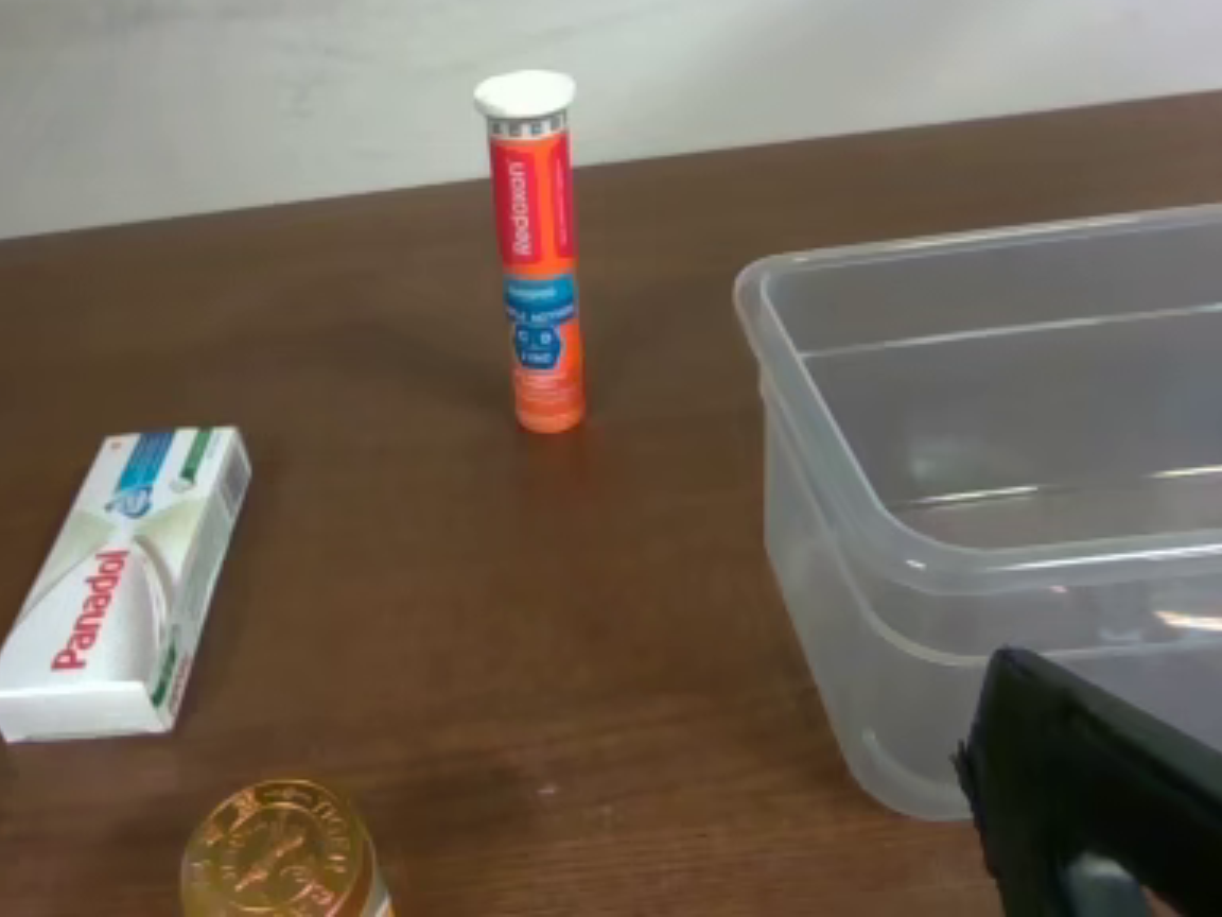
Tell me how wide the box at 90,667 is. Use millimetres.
Something like 55 mm.
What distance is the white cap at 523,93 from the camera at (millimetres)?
It's about 341 mm away.
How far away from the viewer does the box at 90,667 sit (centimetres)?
About 29.4 cm from the camera.
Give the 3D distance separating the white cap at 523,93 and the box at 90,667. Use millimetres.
I'd say 220 mm.
